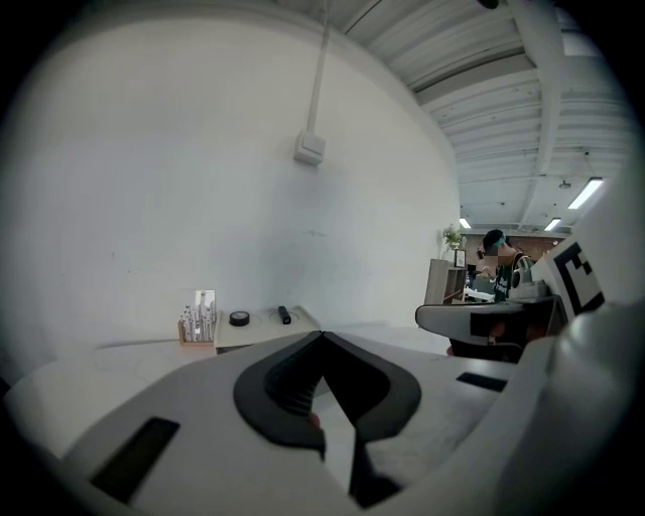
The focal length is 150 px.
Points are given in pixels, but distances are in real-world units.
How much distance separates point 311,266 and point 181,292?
36.8cm

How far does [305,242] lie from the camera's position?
0.456 m

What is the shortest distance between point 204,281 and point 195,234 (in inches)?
4.68

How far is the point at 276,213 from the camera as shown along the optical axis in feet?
1.318

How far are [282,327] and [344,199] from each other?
1.459ft

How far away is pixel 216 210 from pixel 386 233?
0.635 meters

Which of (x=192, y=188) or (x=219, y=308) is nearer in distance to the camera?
(x=192, y=188)

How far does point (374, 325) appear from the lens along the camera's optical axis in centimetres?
67.3

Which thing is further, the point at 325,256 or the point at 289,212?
the point at 325,256

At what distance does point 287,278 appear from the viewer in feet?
1.441

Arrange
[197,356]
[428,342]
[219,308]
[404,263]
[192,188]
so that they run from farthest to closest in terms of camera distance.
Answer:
[404,263] > [428,342] > [219,308] > [192,188] > [197,356]

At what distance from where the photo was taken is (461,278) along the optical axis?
113.2cm

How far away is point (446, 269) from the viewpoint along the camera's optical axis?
833mm

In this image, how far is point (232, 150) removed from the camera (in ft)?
1.041

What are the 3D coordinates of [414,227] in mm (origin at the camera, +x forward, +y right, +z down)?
(772, 526, -179)

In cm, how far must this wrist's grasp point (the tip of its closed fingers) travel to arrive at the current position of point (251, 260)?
33.7

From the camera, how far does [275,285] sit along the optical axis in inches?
16.64

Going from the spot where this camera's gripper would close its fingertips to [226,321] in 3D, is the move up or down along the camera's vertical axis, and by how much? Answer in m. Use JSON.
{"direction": "down", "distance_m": 0.099}

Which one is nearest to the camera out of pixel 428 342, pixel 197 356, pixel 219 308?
pixel 197 356

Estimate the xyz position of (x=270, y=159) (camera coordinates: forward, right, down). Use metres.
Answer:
(0.372, -0.142, -0.279)

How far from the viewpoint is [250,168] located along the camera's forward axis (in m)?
0.350

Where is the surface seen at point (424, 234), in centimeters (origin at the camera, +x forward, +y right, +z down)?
(85.1, 65.3, -15.6)

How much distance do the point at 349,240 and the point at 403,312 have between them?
60.6 cm

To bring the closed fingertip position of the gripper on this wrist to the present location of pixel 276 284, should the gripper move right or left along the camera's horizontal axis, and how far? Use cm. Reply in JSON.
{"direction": "left", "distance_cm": 13.6}

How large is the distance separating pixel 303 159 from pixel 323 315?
0.510 meters

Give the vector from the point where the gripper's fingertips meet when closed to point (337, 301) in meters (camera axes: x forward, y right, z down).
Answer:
(0.430, 0.049, 0.103)

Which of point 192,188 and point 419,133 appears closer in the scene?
point 192,188
